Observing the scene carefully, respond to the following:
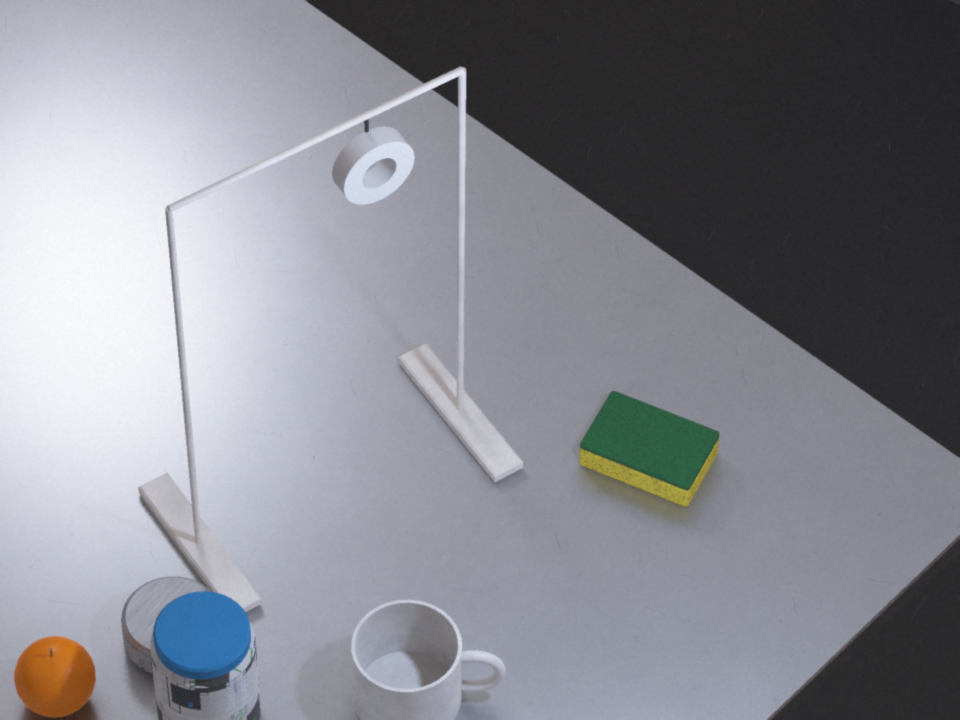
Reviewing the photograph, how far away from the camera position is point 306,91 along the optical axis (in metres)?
3.547

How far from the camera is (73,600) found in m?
3.180

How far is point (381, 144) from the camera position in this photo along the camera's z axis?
292.4cm

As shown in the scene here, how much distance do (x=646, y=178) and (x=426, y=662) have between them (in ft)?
4.482

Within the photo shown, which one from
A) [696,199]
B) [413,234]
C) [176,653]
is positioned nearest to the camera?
[176,653]

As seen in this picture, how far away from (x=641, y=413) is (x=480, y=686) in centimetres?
31.8

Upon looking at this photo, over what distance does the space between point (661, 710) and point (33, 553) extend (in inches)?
22.22

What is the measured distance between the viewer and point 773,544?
322.3 cm

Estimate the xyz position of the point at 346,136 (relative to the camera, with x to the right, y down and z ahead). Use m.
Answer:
(-0.127, -0.213, 3.512)

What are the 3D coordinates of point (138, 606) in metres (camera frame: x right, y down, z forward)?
(-0.290, 0.209, 3.135)

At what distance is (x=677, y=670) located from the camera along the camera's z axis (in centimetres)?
314.1

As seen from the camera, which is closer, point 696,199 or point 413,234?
point 413,234

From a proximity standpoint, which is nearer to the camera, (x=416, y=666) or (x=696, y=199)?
(x=416, y=666)

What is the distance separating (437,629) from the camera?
3.106m

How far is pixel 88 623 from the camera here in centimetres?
316.6

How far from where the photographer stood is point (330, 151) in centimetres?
350.0

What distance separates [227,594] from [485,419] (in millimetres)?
292
